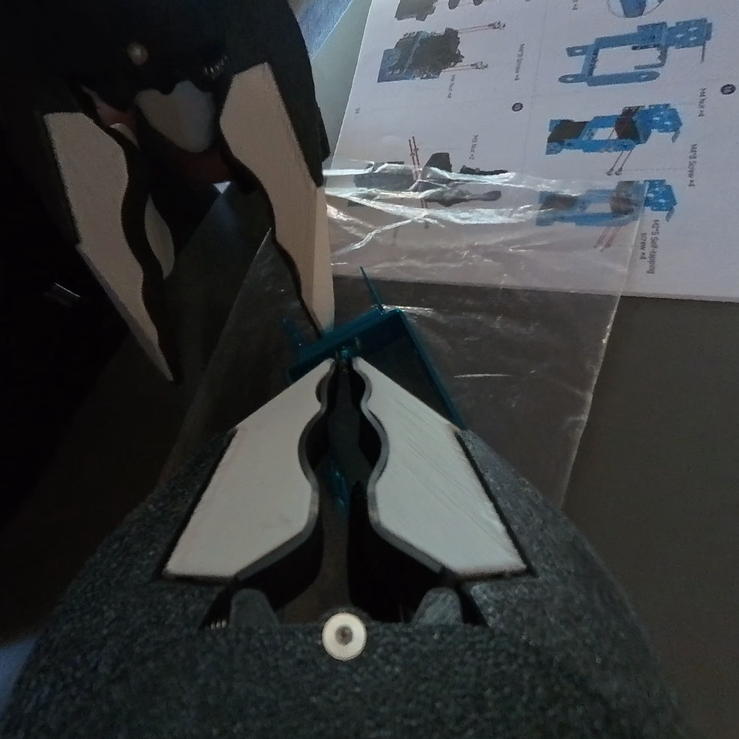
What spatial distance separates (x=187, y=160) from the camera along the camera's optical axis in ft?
0.588

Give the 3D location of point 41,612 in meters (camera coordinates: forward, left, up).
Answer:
(0.168, 0.167, -0.124)

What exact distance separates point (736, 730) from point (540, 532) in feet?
0.405

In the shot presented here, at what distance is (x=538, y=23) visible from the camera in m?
0.217

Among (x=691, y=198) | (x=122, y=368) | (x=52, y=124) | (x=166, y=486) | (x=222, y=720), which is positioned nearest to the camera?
(x=222, y=720)

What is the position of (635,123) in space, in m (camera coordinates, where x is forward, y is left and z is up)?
(0.189, -0.121, 0.110)

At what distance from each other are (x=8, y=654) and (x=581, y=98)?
0.396m

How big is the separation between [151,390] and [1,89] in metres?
0.128

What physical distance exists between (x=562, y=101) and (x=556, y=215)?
0.064 m

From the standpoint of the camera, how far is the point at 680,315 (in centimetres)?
15.8

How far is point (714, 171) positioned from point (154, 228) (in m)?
0.247

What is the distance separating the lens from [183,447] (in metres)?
0.183

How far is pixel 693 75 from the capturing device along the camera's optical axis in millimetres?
190

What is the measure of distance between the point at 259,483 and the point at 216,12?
5.80 inches

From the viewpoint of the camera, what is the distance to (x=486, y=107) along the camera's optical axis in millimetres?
210

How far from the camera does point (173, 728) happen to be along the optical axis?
0.038m

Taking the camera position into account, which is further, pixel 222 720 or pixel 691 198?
pixel 691 198

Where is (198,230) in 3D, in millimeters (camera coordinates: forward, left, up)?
(228, 105, 82)

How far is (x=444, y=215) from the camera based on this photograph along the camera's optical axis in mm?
195

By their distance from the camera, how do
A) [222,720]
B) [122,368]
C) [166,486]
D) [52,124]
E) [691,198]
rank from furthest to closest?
[122,368] > [691,198] > [52,124] > [166,486] > [222,720]

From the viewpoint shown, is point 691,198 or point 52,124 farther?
point 691,198

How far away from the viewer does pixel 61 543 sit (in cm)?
17.9
